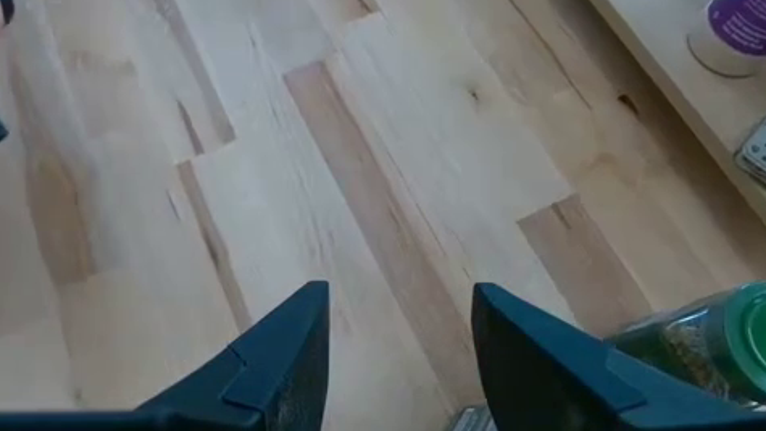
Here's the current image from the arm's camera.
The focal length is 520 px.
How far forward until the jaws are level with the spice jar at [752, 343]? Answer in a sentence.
Along the gripper's pointing direction, the spice jar at [752, 343] lies ahead of the fingertips by 6.4 centimeters.
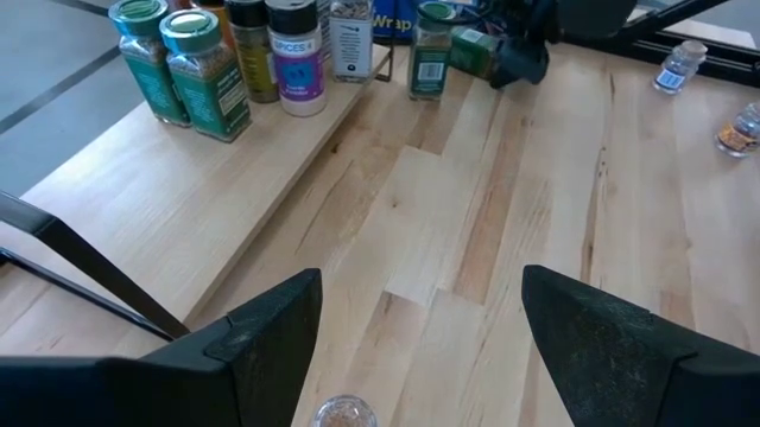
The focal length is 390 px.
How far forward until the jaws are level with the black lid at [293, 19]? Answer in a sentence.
Along the gripper's pointing direction, the black lid at [293, 19] lies ahead of the fingertips by 26.2 centimeters.
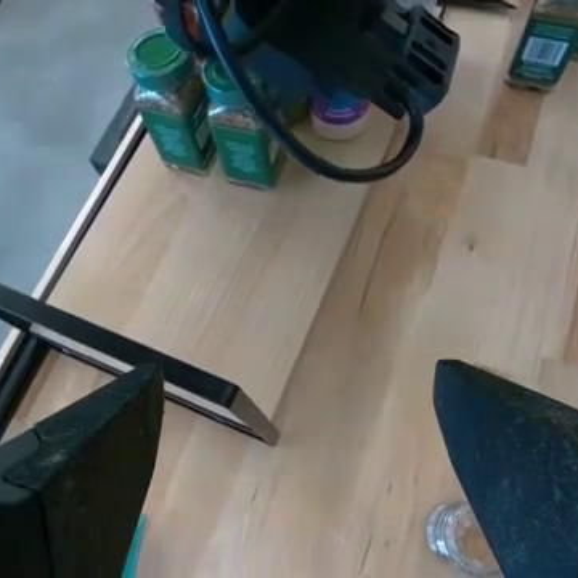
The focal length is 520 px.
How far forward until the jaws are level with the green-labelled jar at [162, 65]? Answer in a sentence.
Along the gripper's pointing direction, the green-labelled jar at [162, 65] lies ahead of the fingertips by 26.6 centimeters.
